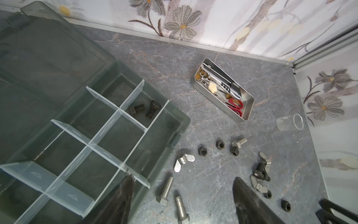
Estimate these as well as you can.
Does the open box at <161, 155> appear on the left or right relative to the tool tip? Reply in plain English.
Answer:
My answer: left.
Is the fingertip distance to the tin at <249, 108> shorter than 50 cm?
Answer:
Yes
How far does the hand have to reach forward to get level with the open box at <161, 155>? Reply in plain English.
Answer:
About 15.3 cm along the axis.
